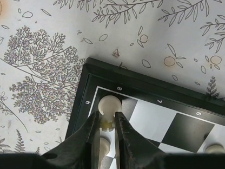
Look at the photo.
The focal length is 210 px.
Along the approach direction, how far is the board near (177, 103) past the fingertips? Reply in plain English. In the pointing direction, the distance still to close between the jaws and the board near (177, 103) is 1.3 centimetres.
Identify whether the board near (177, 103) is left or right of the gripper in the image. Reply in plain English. For alignment with the board near (177, 103), the direction of travel is right.
